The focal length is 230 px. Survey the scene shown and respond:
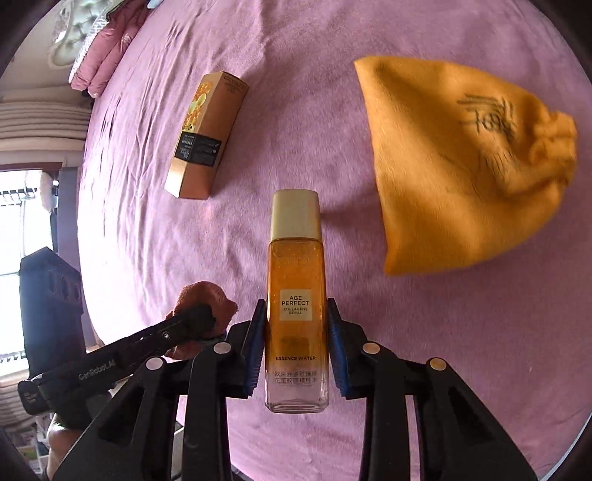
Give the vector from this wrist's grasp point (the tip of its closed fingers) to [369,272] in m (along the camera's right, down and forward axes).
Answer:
(0.046, -0.022, 0.009)

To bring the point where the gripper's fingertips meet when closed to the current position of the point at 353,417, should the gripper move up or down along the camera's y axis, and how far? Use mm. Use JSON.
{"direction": "down", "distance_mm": 104}

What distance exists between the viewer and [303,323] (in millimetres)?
99

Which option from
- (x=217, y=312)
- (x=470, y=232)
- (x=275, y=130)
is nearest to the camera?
(x=470, y=232)

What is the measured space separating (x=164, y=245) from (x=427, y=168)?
294 millimetres

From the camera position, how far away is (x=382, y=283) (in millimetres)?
134

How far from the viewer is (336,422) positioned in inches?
6.12

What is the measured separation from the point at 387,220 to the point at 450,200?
0.113 ft

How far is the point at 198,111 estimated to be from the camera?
0.165 meters

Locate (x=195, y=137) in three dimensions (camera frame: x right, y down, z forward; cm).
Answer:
(-8.8, -9.9, 17.1)

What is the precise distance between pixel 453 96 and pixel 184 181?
0.697ft

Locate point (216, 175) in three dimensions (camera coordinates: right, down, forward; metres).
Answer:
(-0.075, -0.070, 0.202)

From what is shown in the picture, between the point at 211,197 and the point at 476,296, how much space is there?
0.761ft

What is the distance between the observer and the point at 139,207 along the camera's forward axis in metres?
0.311

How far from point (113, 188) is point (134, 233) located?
0.711 feet

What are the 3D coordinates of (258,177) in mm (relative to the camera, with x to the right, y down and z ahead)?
(-29, -58, 177)

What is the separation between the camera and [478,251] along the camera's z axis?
3.35 inches

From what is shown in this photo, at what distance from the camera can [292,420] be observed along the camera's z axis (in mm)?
181

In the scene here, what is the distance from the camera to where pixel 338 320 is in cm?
9.6

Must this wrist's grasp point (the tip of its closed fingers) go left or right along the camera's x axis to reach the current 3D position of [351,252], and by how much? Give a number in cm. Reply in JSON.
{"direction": "right", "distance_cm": 3.5}

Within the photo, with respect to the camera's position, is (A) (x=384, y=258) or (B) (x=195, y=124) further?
(B) (x=195, y=124)

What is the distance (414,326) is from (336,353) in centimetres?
7.4

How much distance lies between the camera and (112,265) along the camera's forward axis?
438 mm

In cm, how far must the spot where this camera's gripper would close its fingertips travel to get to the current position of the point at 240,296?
8.3

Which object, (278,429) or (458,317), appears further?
(278,429)

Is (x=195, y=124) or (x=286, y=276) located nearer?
(x=286, y=276)

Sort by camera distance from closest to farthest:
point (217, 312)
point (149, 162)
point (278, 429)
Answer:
point (217, 312)
point (278, 429)
point (149, 162)
